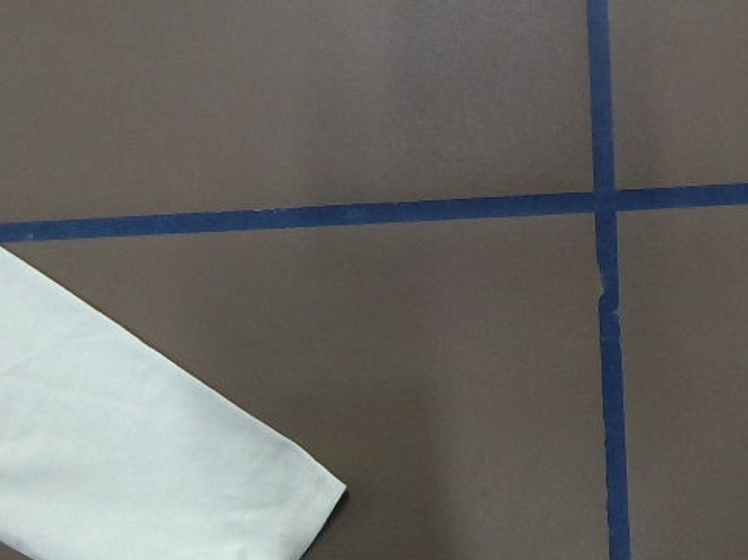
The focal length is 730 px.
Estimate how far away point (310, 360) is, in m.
0.359
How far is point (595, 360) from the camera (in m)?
0.347
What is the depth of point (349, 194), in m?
0.357
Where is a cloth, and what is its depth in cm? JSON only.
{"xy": [84, 451], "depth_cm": 36.6}
